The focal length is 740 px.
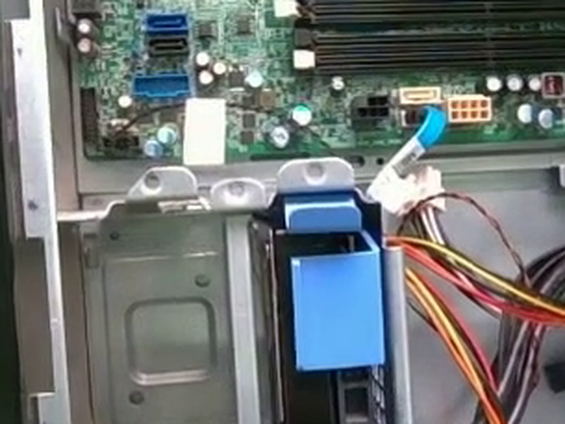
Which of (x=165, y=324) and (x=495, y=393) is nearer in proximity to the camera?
(x=495, y=393)

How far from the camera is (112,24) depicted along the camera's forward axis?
299 mm

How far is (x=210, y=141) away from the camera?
9.56 inches

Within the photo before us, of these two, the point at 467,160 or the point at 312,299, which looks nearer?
the point at 312,299

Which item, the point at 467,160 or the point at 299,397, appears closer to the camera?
the point at 299,397

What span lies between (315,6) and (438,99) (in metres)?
0.063

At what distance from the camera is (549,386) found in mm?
330

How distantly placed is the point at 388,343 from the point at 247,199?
0.049 metres

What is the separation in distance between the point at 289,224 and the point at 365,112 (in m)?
0.144

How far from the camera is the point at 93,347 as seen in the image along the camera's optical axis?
0.314 metres

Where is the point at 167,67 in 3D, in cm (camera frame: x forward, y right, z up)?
(30.1, -4.6, 5.9)

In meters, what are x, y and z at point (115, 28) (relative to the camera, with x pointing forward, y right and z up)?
(0.299, -0.067, 0.074)

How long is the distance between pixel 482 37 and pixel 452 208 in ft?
0.244

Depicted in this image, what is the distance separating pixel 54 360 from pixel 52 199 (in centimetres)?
3.3

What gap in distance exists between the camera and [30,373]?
15.0 cm

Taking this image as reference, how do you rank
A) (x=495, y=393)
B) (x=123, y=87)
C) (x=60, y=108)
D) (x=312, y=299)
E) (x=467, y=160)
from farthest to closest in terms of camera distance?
(x=467, y=160)
(x=123, y=87)
(x=60, y=108)
(x=495, y=393)
(x=312, y=299)

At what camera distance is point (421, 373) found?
1.063 ft

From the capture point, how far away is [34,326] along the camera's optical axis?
151 millimetres

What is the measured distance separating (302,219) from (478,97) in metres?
0.166

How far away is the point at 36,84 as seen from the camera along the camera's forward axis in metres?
0.151

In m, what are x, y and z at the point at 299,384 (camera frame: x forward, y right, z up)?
(0.170, 0.004, -0.040)

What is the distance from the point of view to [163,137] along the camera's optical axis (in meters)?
0.295

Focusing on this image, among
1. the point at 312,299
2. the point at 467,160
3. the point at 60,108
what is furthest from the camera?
the point at 467,160
